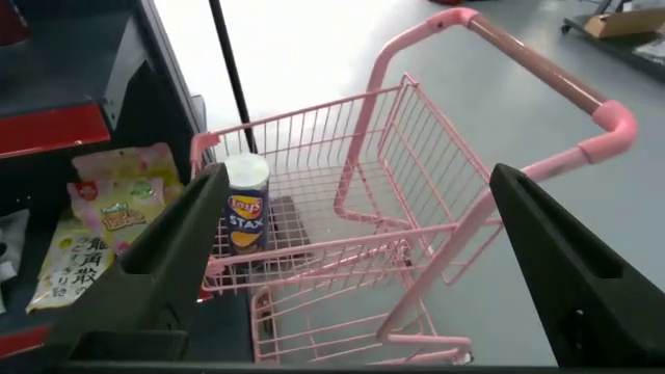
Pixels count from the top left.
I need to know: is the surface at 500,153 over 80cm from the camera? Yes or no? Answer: yes
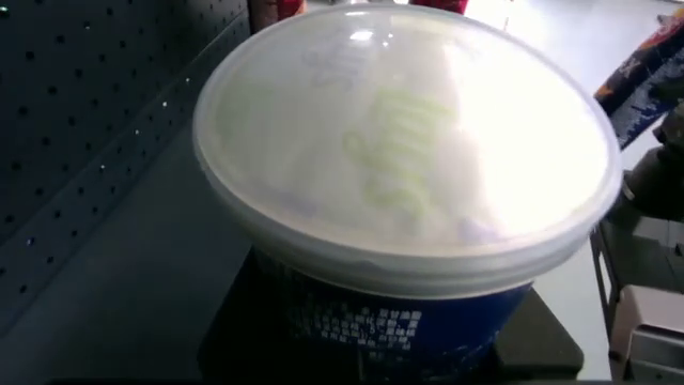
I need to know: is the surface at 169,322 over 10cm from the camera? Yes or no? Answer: yes
